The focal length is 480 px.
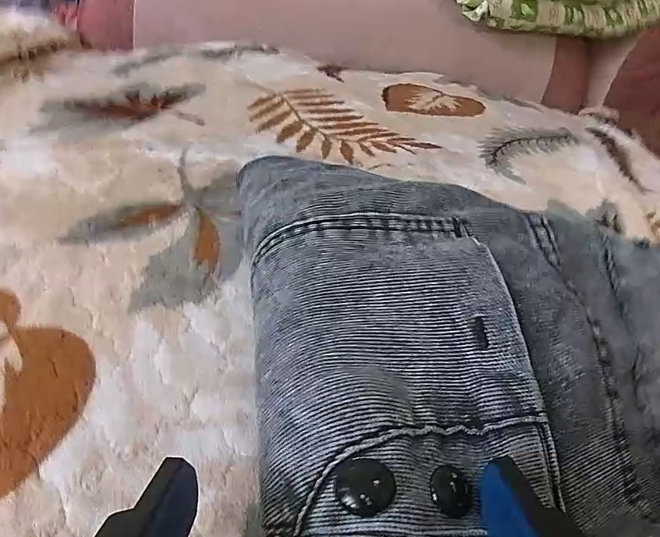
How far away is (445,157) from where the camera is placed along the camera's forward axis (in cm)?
38.2

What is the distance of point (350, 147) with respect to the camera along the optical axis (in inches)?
14.05

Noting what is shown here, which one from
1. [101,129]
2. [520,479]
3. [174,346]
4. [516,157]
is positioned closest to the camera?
[520,479]

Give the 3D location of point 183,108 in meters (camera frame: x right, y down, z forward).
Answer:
(-0.120, -0.136, 0.370)

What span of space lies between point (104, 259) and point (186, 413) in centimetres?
9.8

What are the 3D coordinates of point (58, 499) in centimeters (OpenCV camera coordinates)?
(-8.5, 6.8, 11.7)

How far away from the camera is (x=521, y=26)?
1.892ft

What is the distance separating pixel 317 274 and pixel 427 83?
51.1cm

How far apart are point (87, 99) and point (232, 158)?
0.582ft

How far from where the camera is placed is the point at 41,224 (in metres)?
0.22

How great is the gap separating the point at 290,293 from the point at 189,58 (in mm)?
444

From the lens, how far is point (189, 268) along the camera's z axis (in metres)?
0.22

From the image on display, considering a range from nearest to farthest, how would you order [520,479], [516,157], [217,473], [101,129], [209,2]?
[520,479], [217,473], [101,129], [516,157], [209,2]

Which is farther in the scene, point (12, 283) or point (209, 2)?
point (209, 2)

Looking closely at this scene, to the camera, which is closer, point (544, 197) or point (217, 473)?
point (217, 473)

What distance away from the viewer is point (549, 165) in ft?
1.41

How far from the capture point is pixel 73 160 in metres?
0.28

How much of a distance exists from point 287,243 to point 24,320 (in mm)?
117

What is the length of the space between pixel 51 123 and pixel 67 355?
24.9 cm

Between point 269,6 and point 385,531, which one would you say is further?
point 269,6

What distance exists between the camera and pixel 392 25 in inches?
23.74

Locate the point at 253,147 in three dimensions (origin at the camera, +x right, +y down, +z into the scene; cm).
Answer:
(-5.4, -8.6, 32.9)

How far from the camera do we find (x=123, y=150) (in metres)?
0.30
